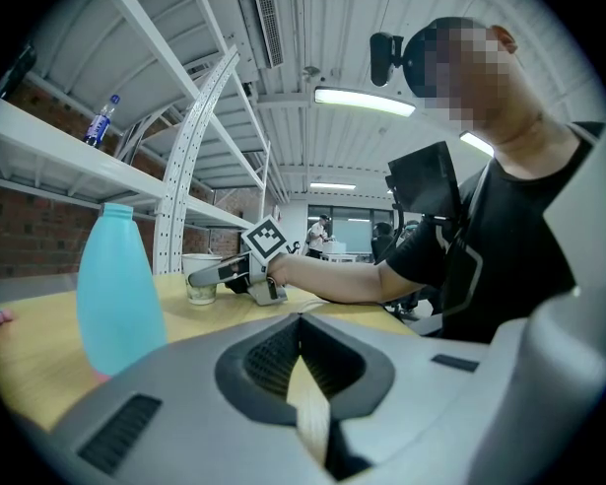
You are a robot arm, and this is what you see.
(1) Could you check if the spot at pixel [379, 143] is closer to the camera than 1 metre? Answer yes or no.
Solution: No.
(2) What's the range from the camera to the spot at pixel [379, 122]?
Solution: 1.83 metres.
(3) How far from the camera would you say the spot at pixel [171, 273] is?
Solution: 0.40 metres.
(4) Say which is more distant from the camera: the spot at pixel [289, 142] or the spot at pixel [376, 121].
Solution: The spot at pixel [289, 142].
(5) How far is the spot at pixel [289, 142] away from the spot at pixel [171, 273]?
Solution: 2.96 metres.
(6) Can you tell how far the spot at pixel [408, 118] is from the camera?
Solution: 1.51 metres.
